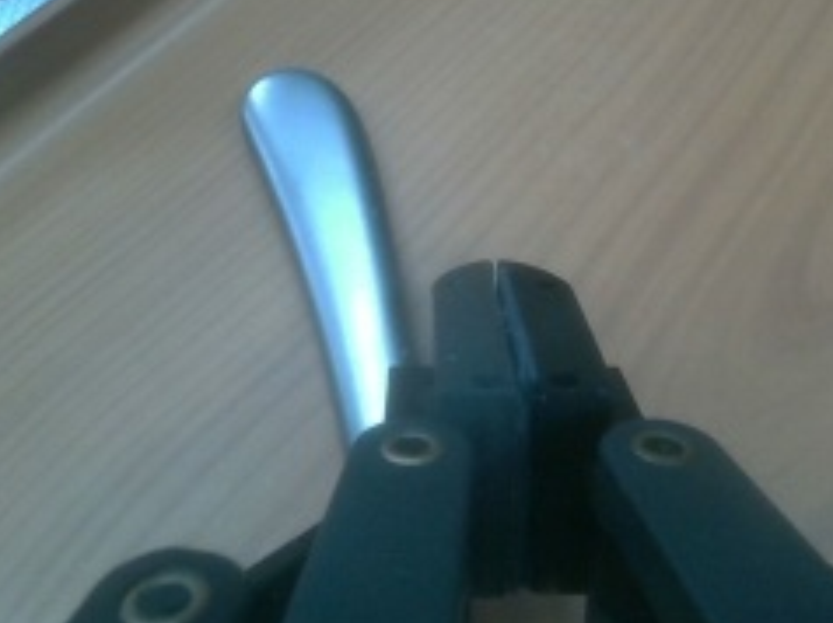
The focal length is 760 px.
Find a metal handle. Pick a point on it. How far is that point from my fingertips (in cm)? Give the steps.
Where the fingertips would meet: pixel (485, 330), depth ≈ 11.4 cm
Metal handle: pixel (327, 236), depth ≈ 11.7 cm
Ahead = object depth - fingertip depth = 11.7 - 11.4 = 0.3 cm
Right of the fingertips ≈ -2.4 cm
Down from the fingertips ≈ -1.4 cm
Total distance = √(ahead² + right² + down²) = √(0.3² + (-2.4)² + (-1.4)²) = 2.8 cm
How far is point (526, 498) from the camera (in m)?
0.077
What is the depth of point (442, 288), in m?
0.095
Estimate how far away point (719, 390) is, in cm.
11.5
